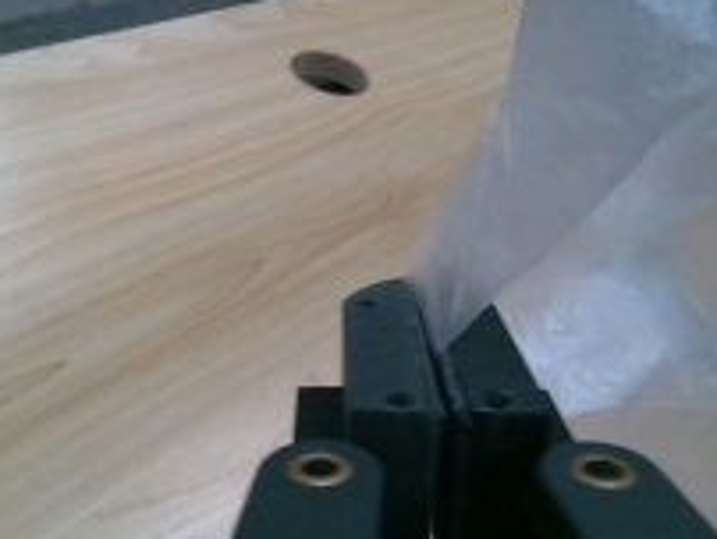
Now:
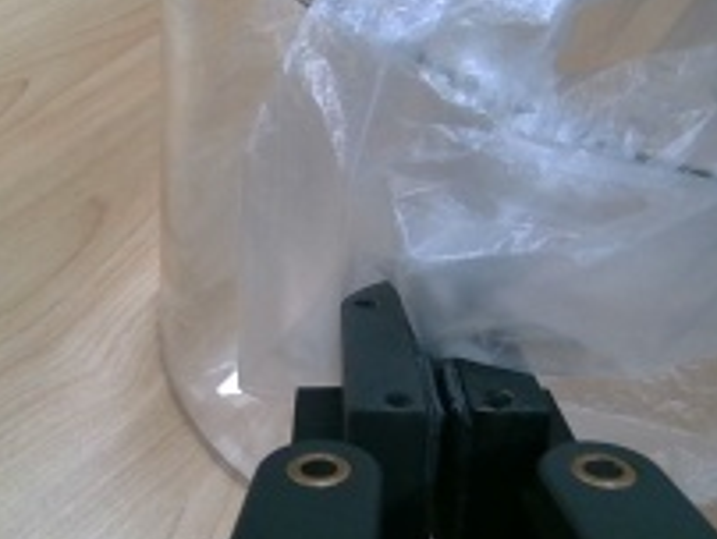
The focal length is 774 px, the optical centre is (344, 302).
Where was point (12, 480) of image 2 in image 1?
out of view
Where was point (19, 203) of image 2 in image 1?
[250, 372]
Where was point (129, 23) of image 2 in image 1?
[346, 216]
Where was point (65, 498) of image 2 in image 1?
out of view
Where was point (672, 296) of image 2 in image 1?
out of view
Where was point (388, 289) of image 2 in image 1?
moved
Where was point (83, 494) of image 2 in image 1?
out of view
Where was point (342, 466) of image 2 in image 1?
on the gripper
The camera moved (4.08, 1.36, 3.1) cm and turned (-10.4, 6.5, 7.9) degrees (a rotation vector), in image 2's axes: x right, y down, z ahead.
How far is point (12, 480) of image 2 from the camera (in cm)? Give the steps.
Match in image 1: out of view, so can't triangulate
Depth by eye ≈ 20.6 cm
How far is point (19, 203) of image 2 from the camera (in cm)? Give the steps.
Match in image 1: (250, 372)
Lens distortion: small
Without the rotation = (250, 372) rotated by (10.4, -6.5, -7.9) degrees = (161, 250)
Parallax in x = 161 − 19 = 142 px
Pixels from centre = 161 − 344 = -183 px
Depth = (focal length × move right − pixels from centre × move ahead) / parallax = (774 × 4.08 − (-183) × 3.1) / 142 = (3157.92 − (-567.3)) / 142 = 3725.22 / 142 = 26.2 cm
